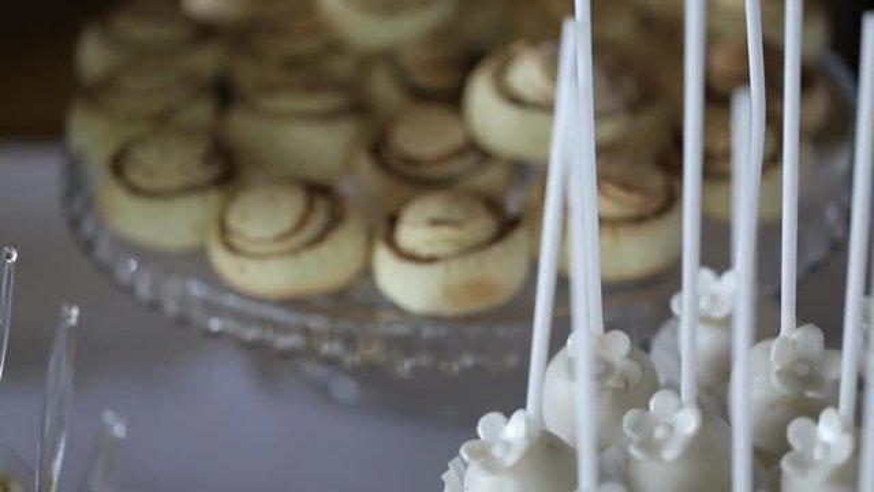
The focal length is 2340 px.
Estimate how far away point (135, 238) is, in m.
0.934
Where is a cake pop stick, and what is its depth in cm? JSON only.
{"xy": [551, 228], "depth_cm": 62.6}
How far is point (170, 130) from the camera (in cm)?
98.6
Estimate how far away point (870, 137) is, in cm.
62.1
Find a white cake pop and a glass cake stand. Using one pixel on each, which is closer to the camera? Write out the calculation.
White cake pop: pixel (790, 386), depth ~ 68.4 cm
Glass cake stand: pixel (439, 347), depth ~ 87.6 cm
Compare the depths: 68.4 < 87.6
Answer: white cake pop
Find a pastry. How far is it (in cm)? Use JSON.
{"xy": [426, 159], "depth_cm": 95.9}
